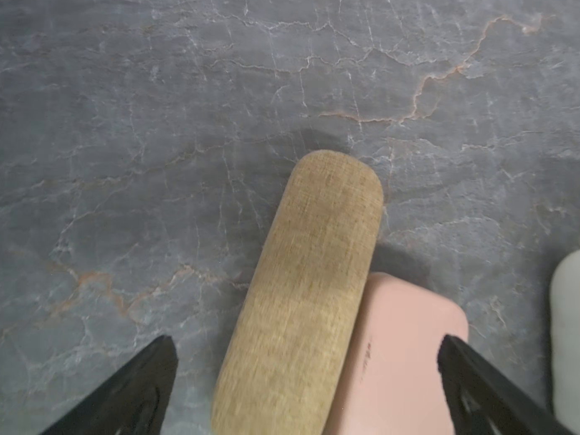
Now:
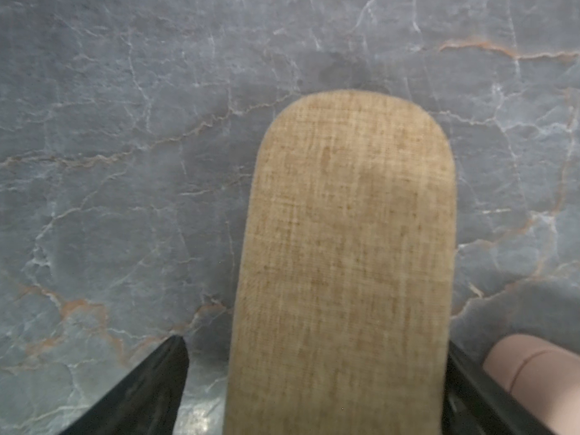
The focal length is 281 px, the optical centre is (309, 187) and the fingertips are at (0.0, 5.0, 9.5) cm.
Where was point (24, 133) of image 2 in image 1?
[54, 164]
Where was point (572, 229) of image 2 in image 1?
[395, 213]
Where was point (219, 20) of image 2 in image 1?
[189, 97]
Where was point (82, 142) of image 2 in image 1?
[97, 169]
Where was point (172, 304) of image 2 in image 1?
[157, 271]
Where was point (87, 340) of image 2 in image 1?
[96, 299]
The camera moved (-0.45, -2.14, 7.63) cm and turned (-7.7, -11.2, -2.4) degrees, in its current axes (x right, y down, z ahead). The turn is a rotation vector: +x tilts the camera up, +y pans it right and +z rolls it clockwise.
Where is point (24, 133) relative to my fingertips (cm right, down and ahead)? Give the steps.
Same point in image 1: (54, 164)
Lens distortion: small
Without the rotation = (54, 164) rotated by (7.7, 11.2, 2.4) degrees = (138, 123)
Disparity in x = 138 − 24 = 114 px
Pixels from centre = 138 − 309 = -171 px
Depth = (focal length × move right − pixels from centre × move ahead) ÷ disparity = (281 × (-0.45) − (-171) × 7.63) ÷ 114 = (-126.45 − (-1304.73)) ÷ 114 = 1178.28 ÷ 114 = 10.3 cm
Right of the camera = (x − centre x) × depth ÷ focal length = (24 − 309) × 10.3 ÷ 281 = -10.4 cm
Down from the camera = (y − centre y) × depth ÷ focal length = (133 − 187) × 10.3 ÷ 281 = -2.0 cm
From the fingertips = (right, down, depth) − fingertips = (-10.4, -2.0, 10.3) − (0.0, 5.0, 9.5) = (-10.4, -7.0, 0.8) cm
Between the fingers? no
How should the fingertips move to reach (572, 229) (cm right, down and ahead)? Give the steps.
Same point in image 1: (395, 213)
Lens distortion: small
Without the rotation = (395, 213) rotated by (7.7, 11.2, 2.4) degrees = (459, 181)
Disparity in x = 459 − 572 = -113 px
Pixels from centre = 459 − 309 = 150 px
Depth = (focal length × move right − pixels from centre × move ahead) ÷ disparity = (281 × (-0.45) − 150 × 7.63) ÷ (-113) = (-126.45 − 1144.5) ÷ (-113) = -1270.95 ÷ (-113) = 11.2 cm
Right of the camera = (x − centre x) × depth ÷ focal length = (572 − 309) × 11.2 ÷ 281 = 10.5 cm
Down from the camera = (y − centre y) × depth ÷ focal length = (229 − 187) × 11.2 ÷ 281 = 1.7 cm
From the fingertips = (right, down, depth) − fingertips = (10.5, 1.7, 11.2) − (0.0, 5.0, 9.5) = (10.5, -3.3, 1.7) cm
Between the fingers? no
